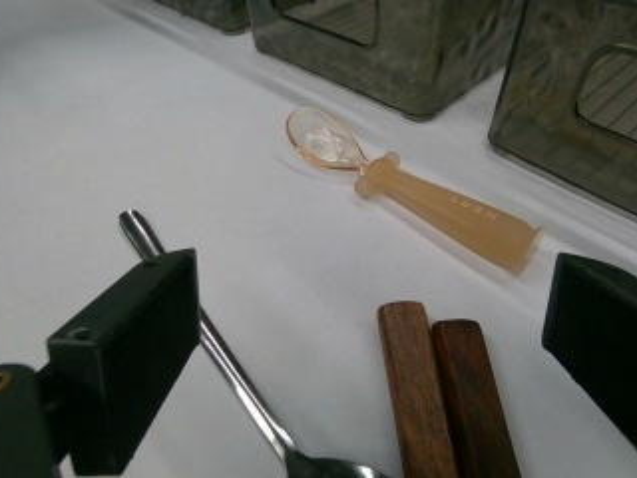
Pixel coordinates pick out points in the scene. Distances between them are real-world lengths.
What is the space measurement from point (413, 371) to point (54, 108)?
0.270 meters

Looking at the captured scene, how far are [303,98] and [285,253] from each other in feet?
0.389

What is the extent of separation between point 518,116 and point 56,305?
0.681 ft

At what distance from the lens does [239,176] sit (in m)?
0.214

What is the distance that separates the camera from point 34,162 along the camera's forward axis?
0.237m

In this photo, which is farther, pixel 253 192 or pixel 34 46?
pixel 34 46

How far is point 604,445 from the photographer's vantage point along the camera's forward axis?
0.397 feet

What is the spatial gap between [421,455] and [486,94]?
20.2cm

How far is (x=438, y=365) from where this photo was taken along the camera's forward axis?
0.134 meters

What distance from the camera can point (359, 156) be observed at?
0.216 m

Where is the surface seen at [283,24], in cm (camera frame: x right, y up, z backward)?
(-2.1, 13.1, -26.4)

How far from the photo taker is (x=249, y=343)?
0.153 metres

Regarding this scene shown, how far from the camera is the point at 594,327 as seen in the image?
7.8cm

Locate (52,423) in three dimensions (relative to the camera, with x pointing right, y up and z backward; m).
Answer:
(-0.034, -0.024, -0.056)

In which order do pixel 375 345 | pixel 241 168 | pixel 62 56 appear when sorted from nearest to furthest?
pixel 375 345 → pixel 241 168 → pixel 62 56

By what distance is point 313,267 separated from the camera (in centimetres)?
17.2

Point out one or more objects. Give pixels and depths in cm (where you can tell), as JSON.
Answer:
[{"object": "amber plastic spoon", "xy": [415, 190], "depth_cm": 18.5}, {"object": "metal spoon", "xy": [206, 339]}]

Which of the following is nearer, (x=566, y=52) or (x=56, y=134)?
(x=566, y=52)
